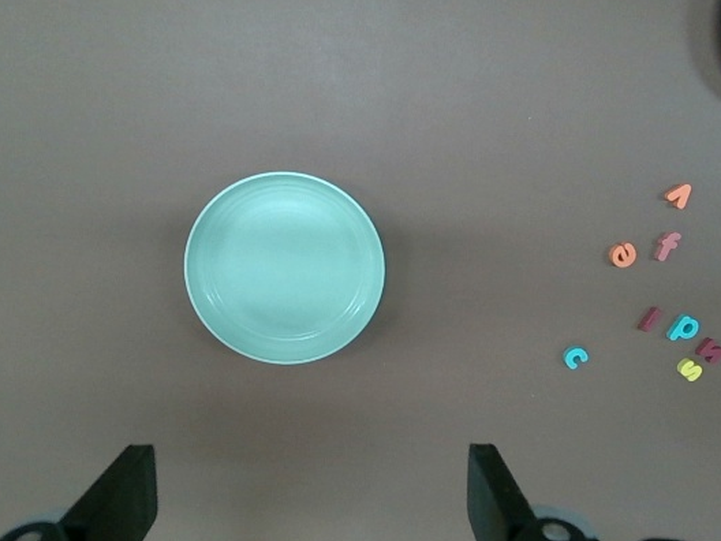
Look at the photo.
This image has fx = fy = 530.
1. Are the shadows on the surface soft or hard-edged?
The shadows are soft, with blurry edges.
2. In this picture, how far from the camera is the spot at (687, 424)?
It's roughly 62.9 cm from the lens.
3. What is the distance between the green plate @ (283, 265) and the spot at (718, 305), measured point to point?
That's roughly 48.0 cm.
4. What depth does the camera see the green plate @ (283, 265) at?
54.1 cm from the camera.
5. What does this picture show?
A view from above of a round mint-green plate on a plain grey-brown surface, with small colourful letters scattered to the right and two dark gripper fingers at the bottom edge.
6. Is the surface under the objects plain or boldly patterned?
The surface is plain, with no bold pattern.
